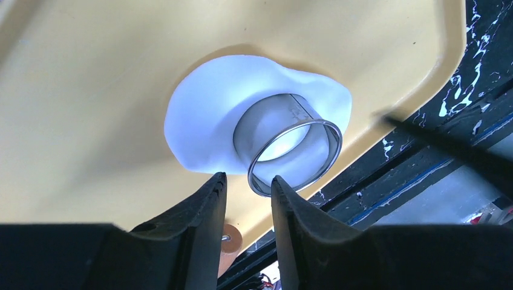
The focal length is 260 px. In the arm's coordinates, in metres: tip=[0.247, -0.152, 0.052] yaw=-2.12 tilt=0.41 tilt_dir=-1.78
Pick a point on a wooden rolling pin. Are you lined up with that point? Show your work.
Wooden rolling pin: at (232, 237)
Going straight down, the gripper lands at: (242, 169)
Error right in the image ≈ -0.008 m
Error up in the image ≈ -0.085 m
Image right, in the arm's axes = (cos(yaw), sin(yaw)) = (cos(-2.12), sin(-2.12)) = (-0.522, -0.853)
Image up, in the arm's axes = (-sin(yaw), cos(yaw)) = (0.853, -0.522)
Move = error right × image right + error up × image up = -0.008 × (-0.522, -0.853) + (-0.085) × (0.853, -0.522) = (-0.068, 0.051) m
Target = tip + move = (0.247, -0.152) + (-0.068, 0.051) = (0.179, -0.101) m
Length of the move = √((-0.068)² + 0.051²) = 0.085 m
Lined up (within 0.02 m)? 0.085 ≥ 0.02, so no
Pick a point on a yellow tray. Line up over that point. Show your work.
Yellow tray: at (98, 55)
Going straight down, the gripper lands at: (242, 169)
Error right in the image ≈ -0.054 m
Error up in the image ≈ 0.069 m
Image right, in the arm's axes = (cos(yaw), sin(yaw)) = (cos(-2.12), sin(-2.12)) = (-0.522, -0.853)
Image up, in the arm's axes = (-sin(yaw), cos(yaw)) = (0.853, -0.522)
Move = error right × image right + error up × image up = -0.054 × (-0.522, -0.853) + 0.069 × (0.853, -0.522) = (0.087, 0.010) m
Target = tip + move = (0.247, -0.152) + (0.087, 0.010) = (0.334, -0.142) m
Length of the move = √(0.087² + 0.010²) = 0.088 m
Already lined up (within 0.02 m)? 0.088 ≥ 0.02, so no
